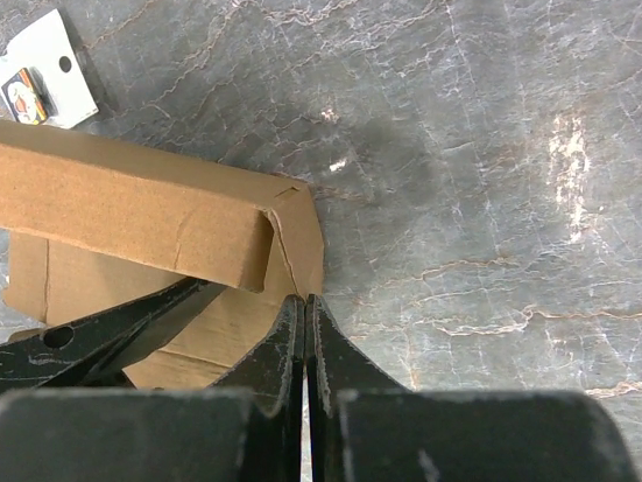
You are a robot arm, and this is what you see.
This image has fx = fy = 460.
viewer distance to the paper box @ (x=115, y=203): 131 millimetres
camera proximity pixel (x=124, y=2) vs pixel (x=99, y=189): Pixel (x=99, y=189)
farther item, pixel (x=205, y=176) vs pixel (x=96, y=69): Pixel (x=96, y=69)
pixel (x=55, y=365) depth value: 144 millimetres
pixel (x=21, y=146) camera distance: 137 millimetres
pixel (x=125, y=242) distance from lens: 131 millimetres
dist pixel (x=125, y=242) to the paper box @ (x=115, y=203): 12 millimetres
